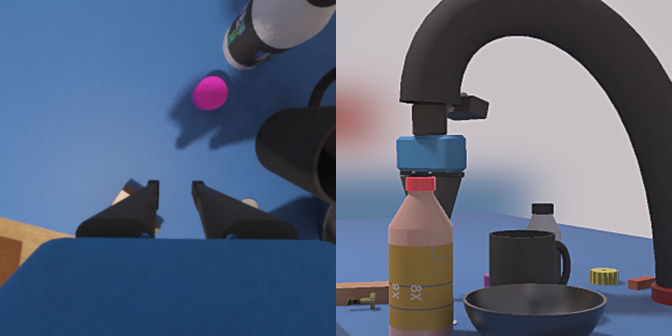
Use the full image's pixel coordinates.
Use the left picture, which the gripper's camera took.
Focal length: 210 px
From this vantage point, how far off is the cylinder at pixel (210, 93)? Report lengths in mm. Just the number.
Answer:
197
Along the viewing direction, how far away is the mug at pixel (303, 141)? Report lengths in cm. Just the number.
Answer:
15.8
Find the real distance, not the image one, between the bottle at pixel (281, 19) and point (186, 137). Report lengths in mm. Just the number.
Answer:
132
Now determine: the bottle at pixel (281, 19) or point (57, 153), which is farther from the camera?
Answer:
point (57, 153)
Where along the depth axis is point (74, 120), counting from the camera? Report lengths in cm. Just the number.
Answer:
23.0
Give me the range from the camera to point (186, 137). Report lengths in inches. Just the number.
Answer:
9.3
